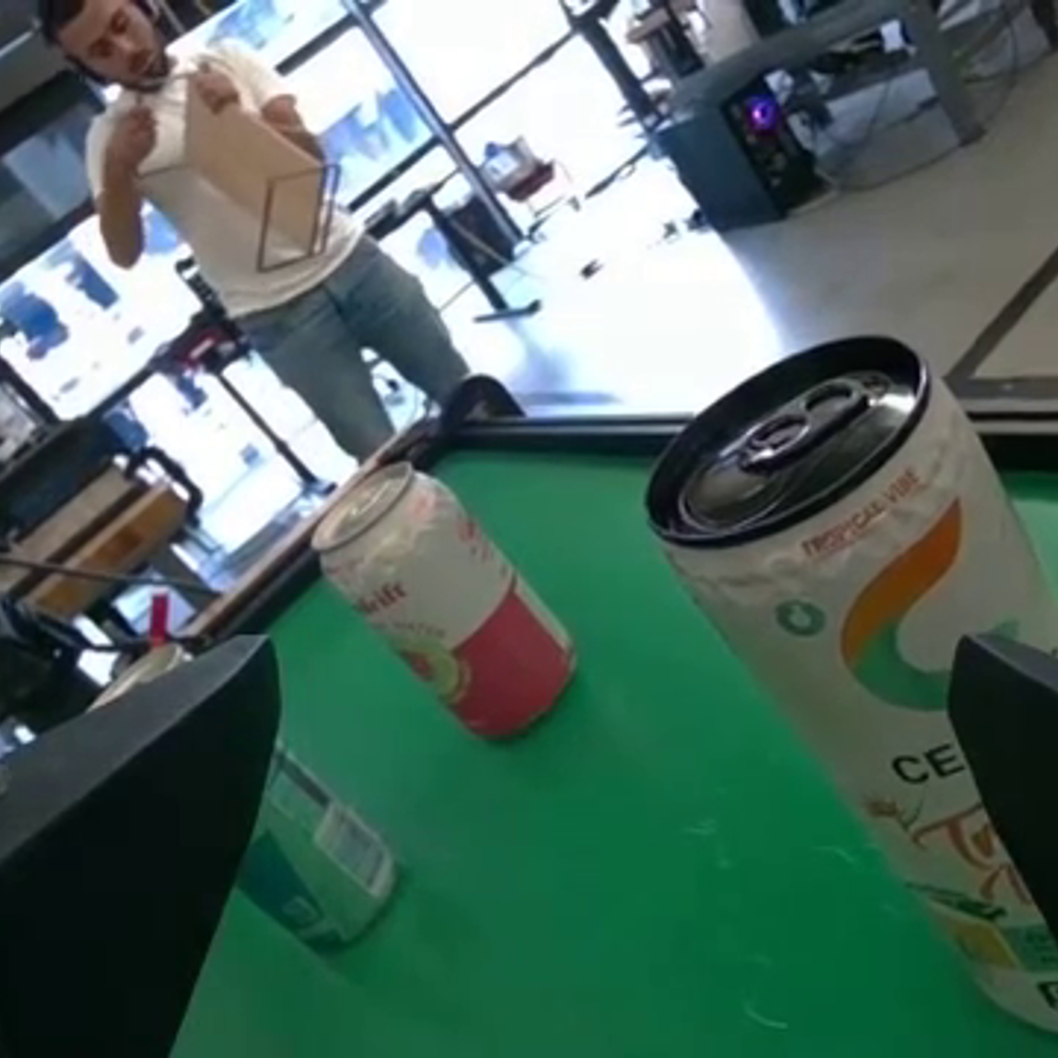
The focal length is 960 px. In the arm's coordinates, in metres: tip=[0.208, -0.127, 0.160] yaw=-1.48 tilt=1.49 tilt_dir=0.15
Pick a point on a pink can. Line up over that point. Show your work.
Pink can: pixel (451, 615)
Going straight down, the gripper lands: below the image
Offset right in the image ~ -0.125 m
Offset up in the image ~ 0.257 m
Image right, in the arm's axes = (cos(yaw), sin(yaw)) = (cos(-1.48), sin(-1.48)) = (0.091, -0.996)
Image up, in the arm's axes = (-sin(yaw), cos(yaw)) = (0.996, 0.091)
Move = offset right * image right + offset up * image up = -0.125 * (0.091, -0.996) + 0.257 * (0.996, 0.091) = (0.245, 0.148) m
Goal = tip + move = (0.208, -0.127) + (0.245, 0.148) = (0.453, 0.021) m
Distance to move = sqrt(0.245**2 + 0.148**2) = 0.286 m
Lined up before the move (within 0.02 m)? 0.286 >= 0.02, so no
